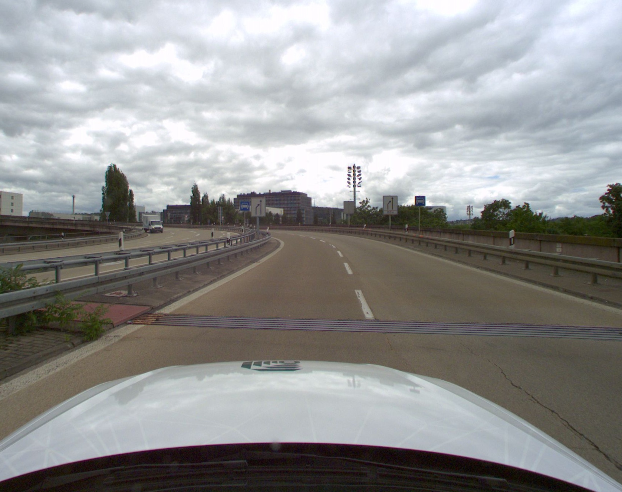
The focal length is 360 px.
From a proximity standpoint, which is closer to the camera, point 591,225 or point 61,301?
point 61,301

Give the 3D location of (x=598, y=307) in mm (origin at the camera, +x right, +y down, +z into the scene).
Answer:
(5326, 1105, 7618)

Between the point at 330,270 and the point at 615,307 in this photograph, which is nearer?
the point at 615,307

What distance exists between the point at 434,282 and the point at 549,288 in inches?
97.9

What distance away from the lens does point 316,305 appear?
7.38m

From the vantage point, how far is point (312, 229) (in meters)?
54.1

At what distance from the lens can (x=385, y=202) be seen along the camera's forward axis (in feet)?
104

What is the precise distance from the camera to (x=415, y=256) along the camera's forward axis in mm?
17590

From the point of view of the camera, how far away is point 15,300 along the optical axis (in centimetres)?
418

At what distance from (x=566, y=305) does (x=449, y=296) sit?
2000 millimetres

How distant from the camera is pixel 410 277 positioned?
445 inches

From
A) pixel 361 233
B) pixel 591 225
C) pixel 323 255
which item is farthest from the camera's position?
pixel 591 225

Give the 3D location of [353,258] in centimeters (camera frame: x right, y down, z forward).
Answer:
(183, 54, 1699)

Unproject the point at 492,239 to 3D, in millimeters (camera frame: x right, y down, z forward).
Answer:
(7544, -335, 16408)

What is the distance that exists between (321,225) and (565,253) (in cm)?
4278

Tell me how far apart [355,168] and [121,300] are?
72.4 meters

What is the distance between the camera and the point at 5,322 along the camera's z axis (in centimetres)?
446

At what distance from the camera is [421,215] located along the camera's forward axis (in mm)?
65518

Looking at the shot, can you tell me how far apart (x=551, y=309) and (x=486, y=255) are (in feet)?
31.3

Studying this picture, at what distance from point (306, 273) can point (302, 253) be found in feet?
27.8

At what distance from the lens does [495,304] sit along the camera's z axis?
772cm

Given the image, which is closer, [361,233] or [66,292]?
[66,292]

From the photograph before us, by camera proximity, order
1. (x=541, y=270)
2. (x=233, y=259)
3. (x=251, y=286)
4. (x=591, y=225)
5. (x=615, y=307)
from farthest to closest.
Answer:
1. (x=591, y=225)
2. (x=233, y=259)
3. (x=541, y=270)
4. (x=251, y=286)
5. (x=615, y=307)
